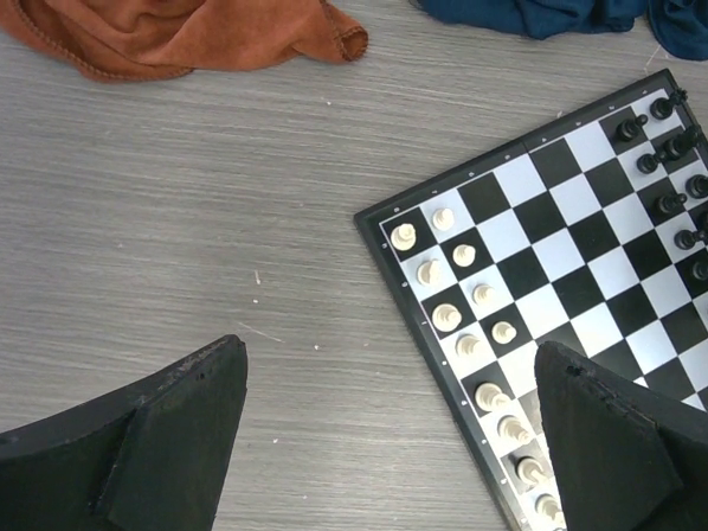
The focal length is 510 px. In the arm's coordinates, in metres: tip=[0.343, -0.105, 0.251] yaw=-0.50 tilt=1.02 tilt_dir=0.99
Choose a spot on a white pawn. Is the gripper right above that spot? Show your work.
White pawn: pixel (493, 400)
Where the gripper would land: (354, 355)
Gap right in the picture ≈ 0.089 m
Gap up in the picture ≈ -0.029 m
Picture right, in the arm's axes = (cos(yaw), sin(yaw)) = (cos(-0.50), sin(-0.50)) = (0.878, -0.479)
Picture up, in the arm's axes = (-sin(yaw), cos(yaw)) = (0.479, 0.878)
Move = gap right × picture right + gap up × picture up = 0.089 × (0.878, -0.479) + (-0.029) × (0.479, 0.878) = (0.064, -0.068) m
Goal = tip + move = (0.343, -0.105) + (0.064, -0.068) = (0.407, -0.173) m
Distance to move = √(0.064² + (-0.068)²) = 0.093 m
Lined up (within 0.02 m)? 0.093 ≥ 0.02, so no
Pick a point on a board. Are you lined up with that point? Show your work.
Board: pixel (580, 263)
Where the gripper would land: (354, 355)
Gap right in the picture ≈ 0.169 m
Gap up in the picture ≈ 0.068 m
Picture right, in the arm's axes = (cos(yaw), sin(yaw)) = (cos(-0.50), sin(-0.50)) = (0.878, -0.479)
Picture up, in the arm's axes = (-sin(yaw), cos(yaw)) = (0.479, 0.878)
Move = gap right × picture right + gap up × picture up = 0.169 × (0.878, -0.479) + 0.068 × (0.479, 0.878) = (0.181, -0.021) m
Goal = tip + move = (0.343, -0.105) + (0.181, -0.021) = (0.524, -0.126) m
Distance to move = √(0.181² + (-0.021)²) = 0.182 m
Lined up (within 0.02 m)? 0.182 ≥ 0.02, so no
